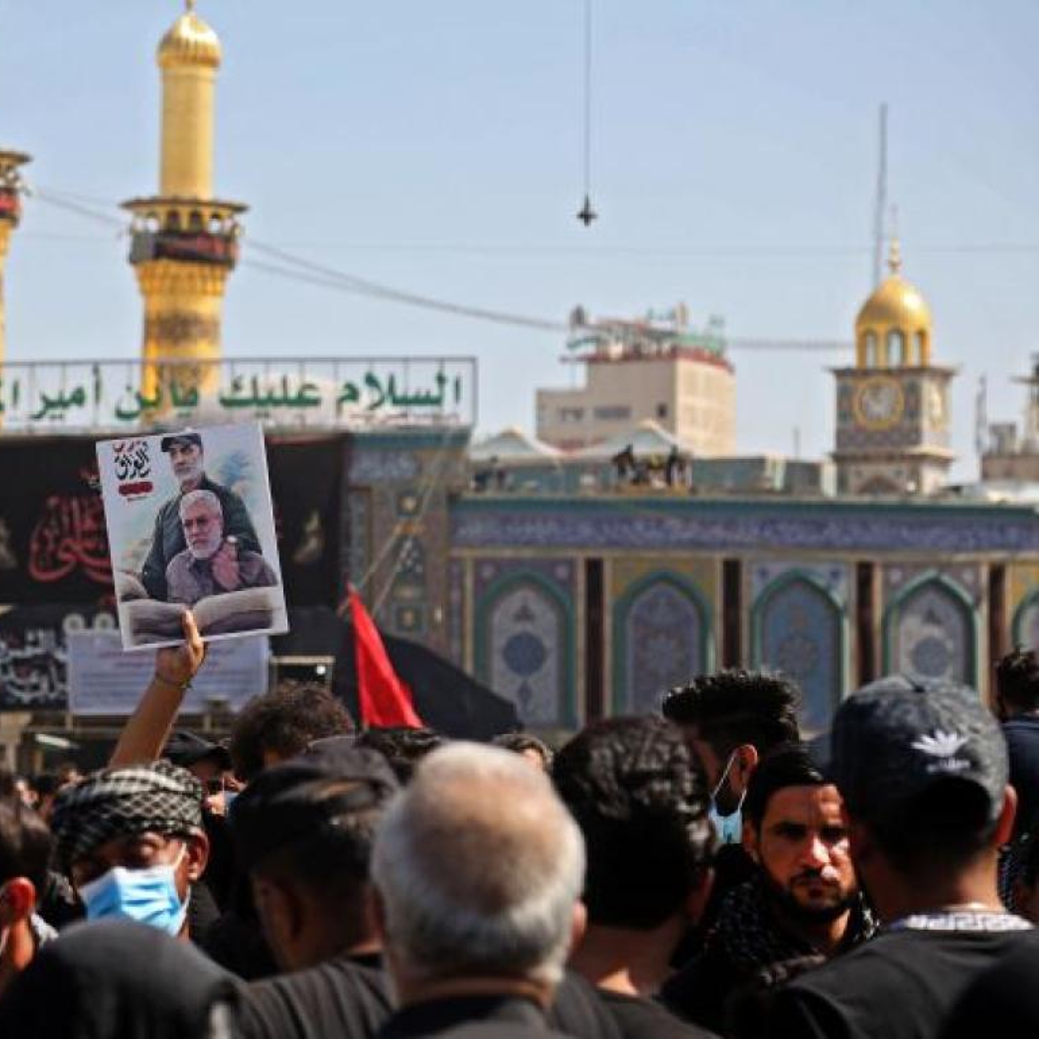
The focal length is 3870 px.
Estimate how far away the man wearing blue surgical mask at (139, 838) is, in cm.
559.4
